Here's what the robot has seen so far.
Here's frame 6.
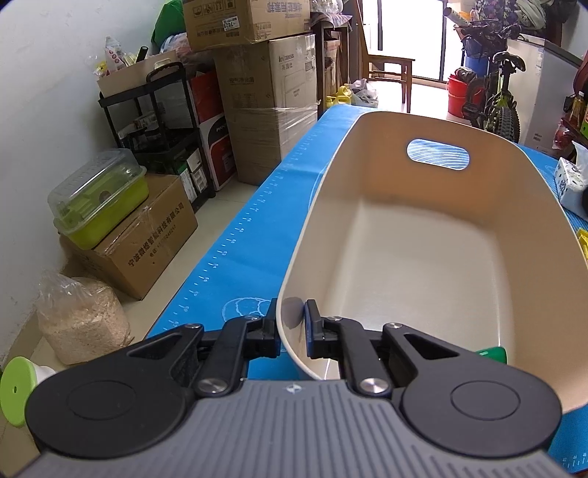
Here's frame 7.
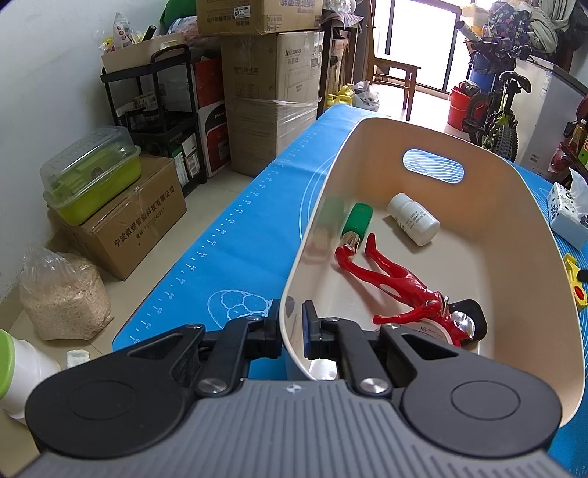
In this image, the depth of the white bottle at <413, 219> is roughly 28.6 cm.
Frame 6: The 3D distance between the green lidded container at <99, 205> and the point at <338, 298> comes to 75.0 cm.
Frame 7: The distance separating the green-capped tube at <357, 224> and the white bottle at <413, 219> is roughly 6.7 cm.
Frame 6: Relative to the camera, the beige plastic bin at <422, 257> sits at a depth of 27.0 cm.
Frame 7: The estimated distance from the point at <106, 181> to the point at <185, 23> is 70.6 cm.
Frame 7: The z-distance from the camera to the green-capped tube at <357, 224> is 28.7 cm.
